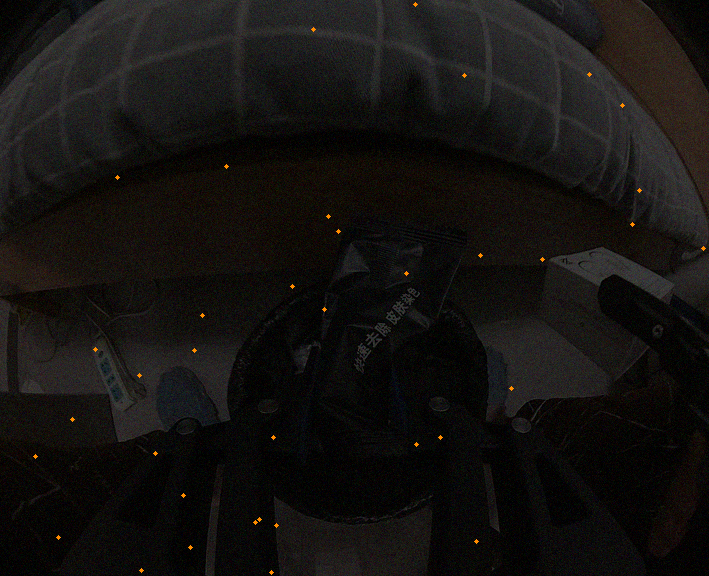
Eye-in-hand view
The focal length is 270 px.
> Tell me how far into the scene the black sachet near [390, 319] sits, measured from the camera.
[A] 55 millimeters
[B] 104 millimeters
B
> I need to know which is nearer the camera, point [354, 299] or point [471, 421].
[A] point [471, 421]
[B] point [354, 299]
A
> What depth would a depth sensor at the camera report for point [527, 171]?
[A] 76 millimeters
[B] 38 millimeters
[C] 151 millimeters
C
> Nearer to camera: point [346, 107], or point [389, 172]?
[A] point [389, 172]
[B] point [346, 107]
B
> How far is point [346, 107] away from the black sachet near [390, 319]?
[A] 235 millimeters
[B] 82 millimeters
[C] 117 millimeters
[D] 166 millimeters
B
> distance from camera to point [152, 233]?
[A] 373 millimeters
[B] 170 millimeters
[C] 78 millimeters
B
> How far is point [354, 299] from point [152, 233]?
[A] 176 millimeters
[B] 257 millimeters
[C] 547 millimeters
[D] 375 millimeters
A
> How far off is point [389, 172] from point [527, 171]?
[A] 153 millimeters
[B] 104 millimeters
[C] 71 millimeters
B
